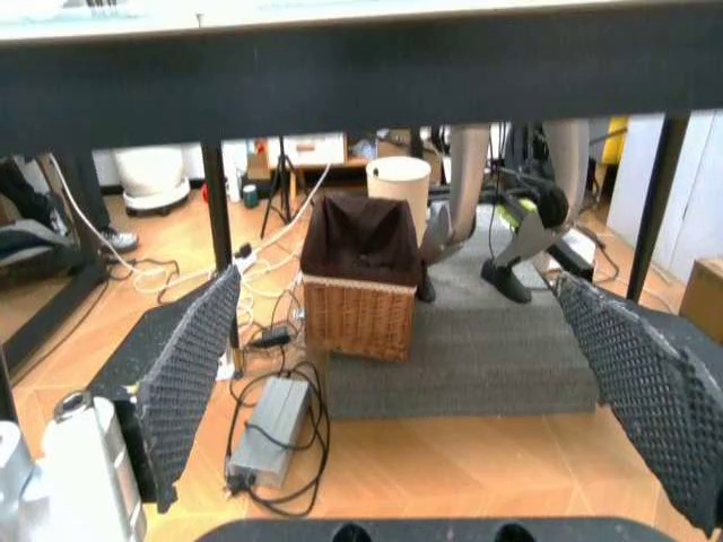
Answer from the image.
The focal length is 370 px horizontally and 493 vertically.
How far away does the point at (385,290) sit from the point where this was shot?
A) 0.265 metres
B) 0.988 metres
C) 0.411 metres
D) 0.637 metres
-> B) 0.988 metres
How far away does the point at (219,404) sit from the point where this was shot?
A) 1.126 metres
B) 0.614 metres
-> A) 1.126 metres
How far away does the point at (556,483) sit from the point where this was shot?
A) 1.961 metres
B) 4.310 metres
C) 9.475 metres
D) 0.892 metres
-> D) 0.892 metres
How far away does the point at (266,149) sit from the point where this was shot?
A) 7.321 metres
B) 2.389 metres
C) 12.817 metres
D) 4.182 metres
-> B) 2.389 metres
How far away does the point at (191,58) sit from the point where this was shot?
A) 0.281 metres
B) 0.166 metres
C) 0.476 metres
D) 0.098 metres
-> B) 0.166 metres
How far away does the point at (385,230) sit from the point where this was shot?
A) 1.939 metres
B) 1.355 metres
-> B) 1.355 metres
